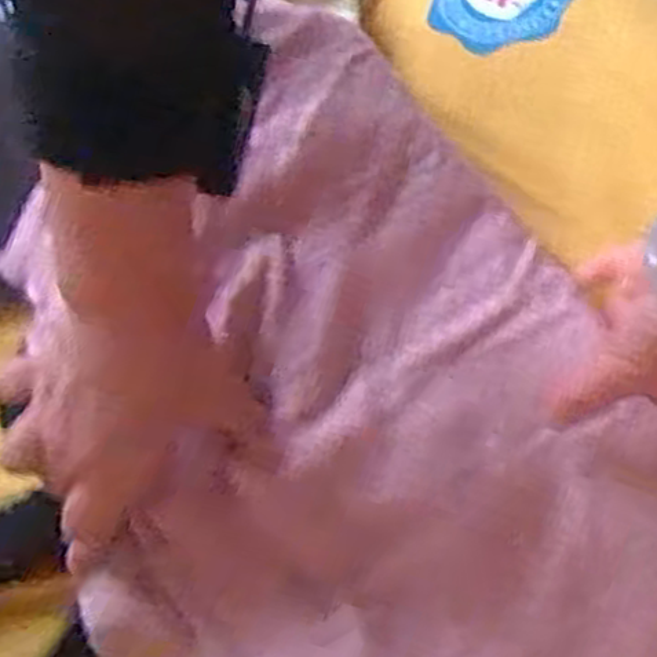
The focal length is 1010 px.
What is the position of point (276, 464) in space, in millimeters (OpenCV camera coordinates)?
(-21, 58, 475)

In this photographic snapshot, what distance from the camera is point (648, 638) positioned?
0.446 metres

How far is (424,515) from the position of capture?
1.551 feet

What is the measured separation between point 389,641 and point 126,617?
0.113 m

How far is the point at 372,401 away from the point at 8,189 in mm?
229

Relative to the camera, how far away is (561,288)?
0.498m

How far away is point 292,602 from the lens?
0.464m

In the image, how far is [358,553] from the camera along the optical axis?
47.0 cm

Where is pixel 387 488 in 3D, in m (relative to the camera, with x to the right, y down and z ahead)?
(0.029, 0.070, 0.477)

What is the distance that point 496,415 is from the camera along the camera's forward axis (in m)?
0.484

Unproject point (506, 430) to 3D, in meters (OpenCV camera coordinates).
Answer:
(0.084, 0.046, 0.480)

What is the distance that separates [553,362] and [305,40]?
20.9 centimetres

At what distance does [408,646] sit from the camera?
1.502 feet

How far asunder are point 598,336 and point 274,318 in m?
0.155

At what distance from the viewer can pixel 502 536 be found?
1.530ft

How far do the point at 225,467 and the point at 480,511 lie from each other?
115 mm

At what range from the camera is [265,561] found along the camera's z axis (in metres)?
0.467
